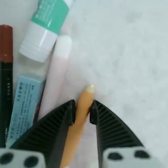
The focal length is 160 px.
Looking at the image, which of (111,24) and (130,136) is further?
(111,24)

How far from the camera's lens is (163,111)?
14.7 cm

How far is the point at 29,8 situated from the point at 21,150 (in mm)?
108

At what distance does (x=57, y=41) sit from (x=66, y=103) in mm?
52

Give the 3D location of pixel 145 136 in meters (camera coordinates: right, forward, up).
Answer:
(0.059, 0.153, -0.050)

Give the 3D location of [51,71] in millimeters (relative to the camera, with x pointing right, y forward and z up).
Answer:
(-27, 133, 10)

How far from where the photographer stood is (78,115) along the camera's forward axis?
0.13 metres

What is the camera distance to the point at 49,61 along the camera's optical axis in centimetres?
13.8

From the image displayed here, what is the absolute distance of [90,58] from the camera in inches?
5.57

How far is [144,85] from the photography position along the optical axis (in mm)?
143

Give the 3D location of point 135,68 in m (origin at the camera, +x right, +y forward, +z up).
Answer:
(0.046, 0.141, 0.014)

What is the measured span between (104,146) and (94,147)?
7.7cm

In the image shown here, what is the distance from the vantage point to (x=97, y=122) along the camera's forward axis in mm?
109

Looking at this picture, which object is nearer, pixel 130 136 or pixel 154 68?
pixel 130 136

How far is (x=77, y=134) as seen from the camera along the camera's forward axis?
13.7 centimetres

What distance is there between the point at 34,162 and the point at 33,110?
0.06 meters

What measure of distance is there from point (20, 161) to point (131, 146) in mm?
58

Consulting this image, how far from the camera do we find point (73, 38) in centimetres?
13.9

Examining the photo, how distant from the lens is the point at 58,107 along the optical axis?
0.12m

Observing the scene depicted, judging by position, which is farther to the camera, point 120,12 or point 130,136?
point 120,12

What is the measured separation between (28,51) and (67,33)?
0.04 m
